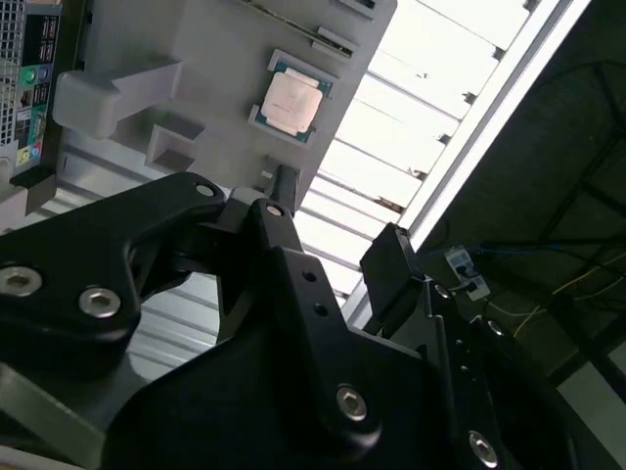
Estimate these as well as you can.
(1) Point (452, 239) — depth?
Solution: Its depth is about 1304 mm.
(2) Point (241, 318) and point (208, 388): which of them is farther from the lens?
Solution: It would be point (241, 318).
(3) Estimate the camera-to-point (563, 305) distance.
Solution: 1412 mm from the camera.
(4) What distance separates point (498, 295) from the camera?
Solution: Estimated at 1408 mm.
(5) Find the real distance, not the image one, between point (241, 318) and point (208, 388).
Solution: Roughly 36 mm.
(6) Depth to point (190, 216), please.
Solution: About 97 mm.
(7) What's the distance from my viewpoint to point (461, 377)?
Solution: 81 mm or so.
